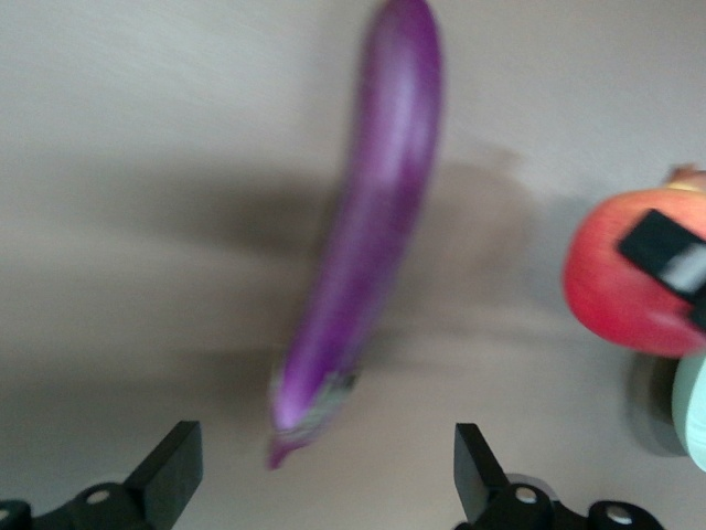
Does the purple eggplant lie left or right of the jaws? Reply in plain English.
To grasp the purple eggplant, the jaws have to slide right.
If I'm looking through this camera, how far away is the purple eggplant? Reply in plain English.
Seen from the camera, the purple eggplant lies at a depth of 0.184 m.
